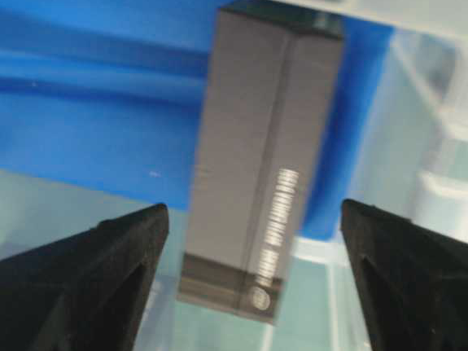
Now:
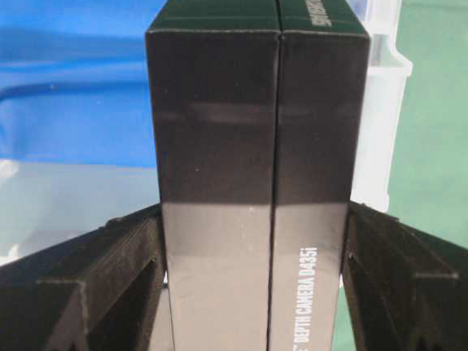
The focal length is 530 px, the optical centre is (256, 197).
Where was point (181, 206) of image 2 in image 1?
moved
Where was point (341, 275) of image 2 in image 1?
moved
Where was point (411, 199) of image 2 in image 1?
hidden
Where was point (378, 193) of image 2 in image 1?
hidden
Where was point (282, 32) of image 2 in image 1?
moved
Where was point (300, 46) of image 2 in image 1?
moved
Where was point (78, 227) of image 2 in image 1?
hidden
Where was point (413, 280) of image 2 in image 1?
on the gripper
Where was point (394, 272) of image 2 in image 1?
on the gripper
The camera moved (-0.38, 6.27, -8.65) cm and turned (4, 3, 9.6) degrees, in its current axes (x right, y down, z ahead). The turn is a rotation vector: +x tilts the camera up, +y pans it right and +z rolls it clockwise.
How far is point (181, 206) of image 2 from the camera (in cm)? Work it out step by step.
In image 1: it moved, so can't triangulate
Depth ≈ 14.0 cm
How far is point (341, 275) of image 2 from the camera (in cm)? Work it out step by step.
In image 1: it moved, so can't triangulate
Depth ≈ 14.8 cm
